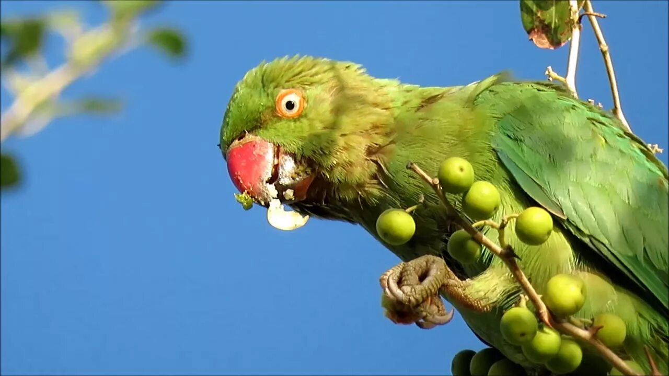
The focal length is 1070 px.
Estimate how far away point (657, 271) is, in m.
0.347
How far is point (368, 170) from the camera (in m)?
0.374
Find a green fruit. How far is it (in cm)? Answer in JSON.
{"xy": [564, 294], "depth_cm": 27.3}
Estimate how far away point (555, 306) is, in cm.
27.4
